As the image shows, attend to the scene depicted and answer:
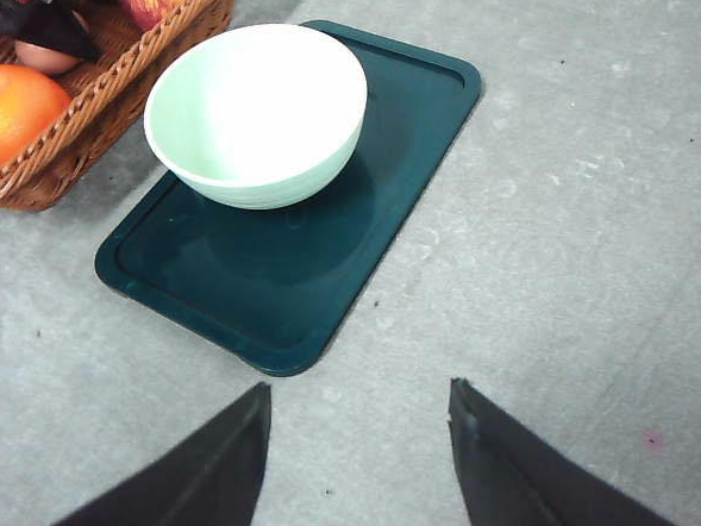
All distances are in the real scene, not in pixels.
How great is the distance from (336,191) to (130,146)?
0.161 meters

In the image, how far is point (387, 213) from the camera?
34.1 cm

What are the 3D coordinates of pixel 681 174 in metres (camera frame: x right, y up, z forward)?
(0.211, 0.056, 0.342)

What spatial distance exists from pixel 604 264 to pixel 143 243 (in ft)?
0.937

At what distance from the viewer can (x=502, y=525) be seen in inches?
3.49

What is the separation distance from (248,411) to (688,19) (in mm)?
466

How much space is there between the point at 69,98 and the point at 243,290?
18.0 cm

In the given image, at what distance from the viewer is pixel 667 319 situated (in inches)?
11.67

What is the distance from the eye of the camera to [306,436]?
283 millimetres

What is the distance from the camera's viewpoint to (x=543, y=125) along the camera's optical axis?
0.372 m

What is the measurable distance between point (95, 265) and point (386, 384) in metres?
0.197

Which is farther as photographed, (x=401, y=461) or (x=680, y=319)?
(x=680, y=319)

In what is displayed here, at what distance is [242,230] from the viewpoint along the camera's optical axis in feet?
1.147

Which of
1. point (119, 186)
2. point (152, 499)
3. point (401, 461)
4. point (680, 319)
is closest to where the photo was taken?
point (152, 499)

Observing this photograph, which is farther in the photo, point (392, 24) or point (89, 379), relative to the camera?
point (392, 24)

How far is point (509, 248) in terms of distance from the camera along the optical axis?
0.328 m

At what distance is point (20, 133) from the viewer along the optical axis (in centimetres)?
33.4

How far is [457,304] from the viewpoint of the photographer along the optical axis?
1.027ft

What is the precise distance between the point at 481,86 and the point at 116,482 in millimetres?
346

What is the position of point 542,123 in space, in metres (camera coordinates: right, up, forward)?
(0.133, 0.097, 0.374)

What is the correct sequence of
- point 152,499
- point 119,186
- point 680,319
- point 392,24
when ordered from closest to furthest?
point 152,499
point 680,319
point 119,186
point 392,24

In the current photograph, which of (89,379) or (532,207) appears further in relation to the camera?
(532,207)

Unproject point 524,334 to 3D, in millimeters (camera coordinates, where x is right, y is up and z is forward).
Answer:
(97, -40, 300)
